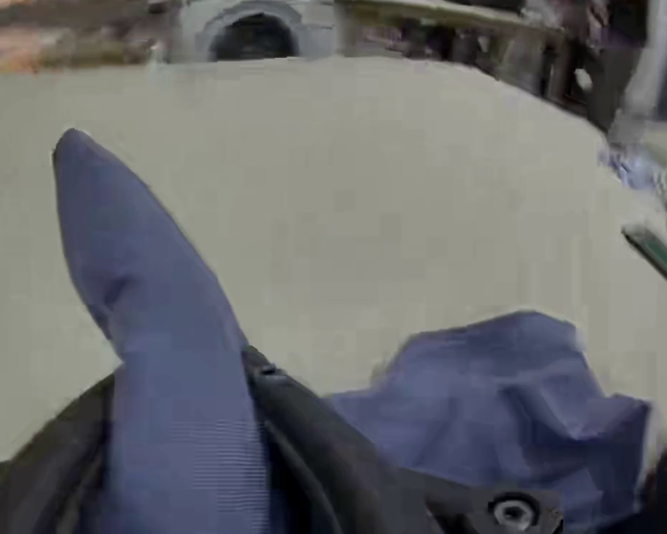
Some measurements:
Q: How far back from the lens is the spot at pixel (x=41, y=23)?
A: about 0.993m
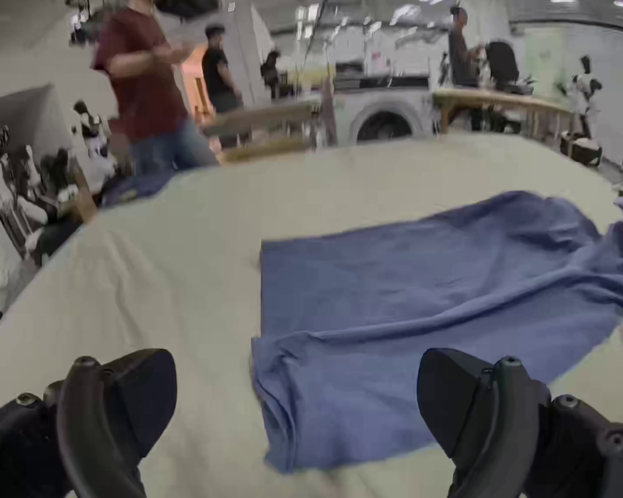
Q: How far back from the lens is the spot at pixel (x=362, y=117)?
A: about 1.225m
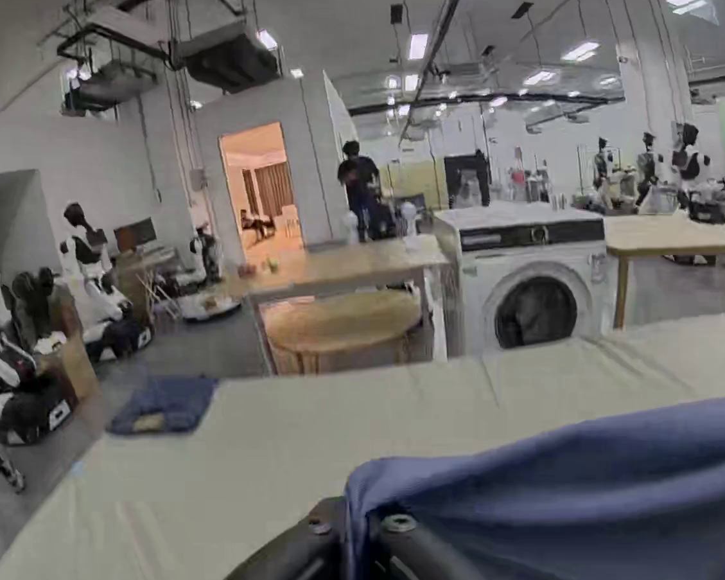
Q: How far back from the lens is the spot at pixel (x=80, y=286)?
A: about 2.876m
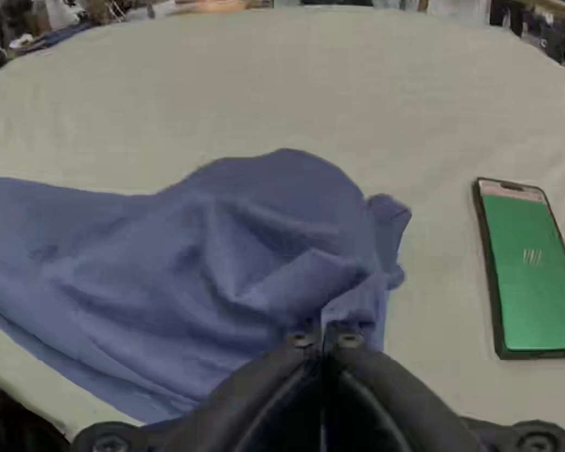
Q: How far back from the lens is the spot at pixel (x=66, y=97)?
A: about 0.448m
